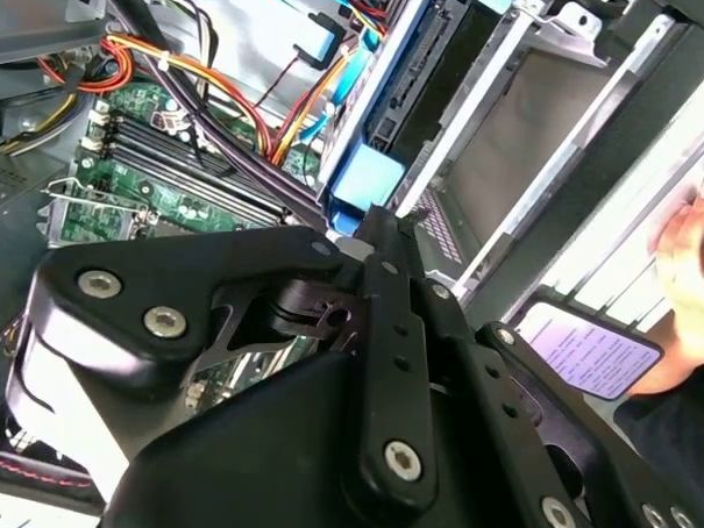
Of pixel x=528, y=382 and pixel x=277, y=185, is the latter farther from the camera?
yes
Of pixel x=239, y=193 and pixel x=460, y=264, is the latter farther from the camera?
no
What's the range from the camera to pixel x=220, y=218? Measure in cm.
roughly 35.8 cm
